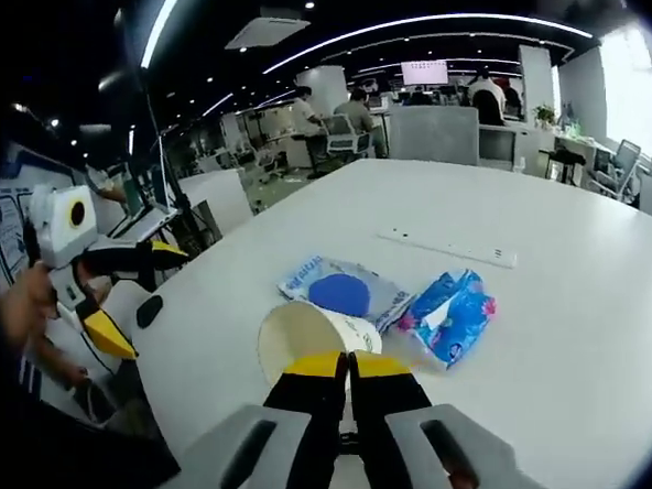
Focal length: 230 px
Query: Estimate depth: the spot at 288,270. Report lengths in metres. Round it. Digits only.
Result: 0.49
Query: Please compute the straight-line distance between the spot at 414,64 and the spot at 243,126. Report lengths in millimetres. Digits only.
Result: 4034
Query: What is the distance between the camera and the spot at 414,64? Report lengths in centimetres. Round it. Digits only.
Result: 218
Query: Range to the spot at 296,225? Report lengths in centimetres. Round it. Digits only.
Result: 65
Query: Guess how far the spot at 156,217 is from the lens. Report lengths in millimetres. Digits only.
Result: 644
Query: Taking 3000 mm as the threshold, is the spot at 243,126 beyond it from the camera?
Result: Yes
